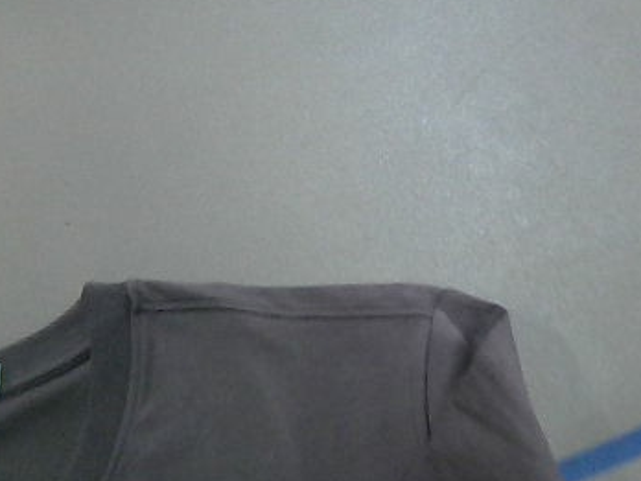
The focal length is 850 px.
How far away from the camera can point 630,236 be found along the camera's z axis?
13.46 inches

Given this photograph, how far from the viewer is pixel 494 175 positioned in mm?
368

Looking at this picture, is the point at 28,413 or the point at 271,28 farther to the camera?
the point at 271,28

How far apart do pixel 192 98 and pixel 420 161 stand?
0.384 feet

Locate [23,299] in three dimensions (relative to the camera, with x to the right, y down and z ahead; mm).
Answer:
(-129, 26, 382)

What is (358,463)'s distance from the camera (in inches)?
12.51

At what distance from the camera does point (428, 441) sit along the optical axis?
0.32m

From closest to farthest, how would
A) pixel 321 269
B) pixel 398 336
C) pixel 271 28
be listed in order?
pixel 398 336 → pixel 321 269 → pixel 271 28

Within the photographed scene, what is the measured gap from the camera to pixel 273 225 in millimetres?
377

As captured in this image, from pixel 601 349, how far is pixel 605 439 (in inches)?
1.42

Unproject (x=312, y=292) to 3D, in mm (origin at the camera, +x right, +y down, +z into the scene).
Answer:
(-3, 22, 357)

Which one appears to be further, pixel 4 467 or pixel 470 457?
pixel 4 467

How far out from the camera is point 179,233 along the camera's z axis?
0.38 m

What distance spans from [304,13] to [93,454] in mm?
232

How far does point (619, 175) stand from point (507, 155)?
0.160 feet

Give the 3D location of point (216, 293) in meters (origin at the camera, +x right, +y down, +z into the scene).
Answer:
(-0.044, 0.023, 0.366)

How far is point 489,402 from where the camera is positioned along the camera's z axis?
31.9 centimetres

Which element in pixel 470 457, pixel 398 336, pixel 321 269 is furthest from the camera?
pixel 321 269

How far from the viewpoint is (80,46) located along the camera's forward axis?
448 millimetres

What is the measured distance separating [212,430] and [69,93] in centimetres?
19.3

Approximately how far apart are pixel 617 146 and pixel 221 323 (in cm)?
18.5

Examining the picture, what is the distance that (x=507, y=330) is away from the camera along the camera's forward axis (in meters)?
0.33
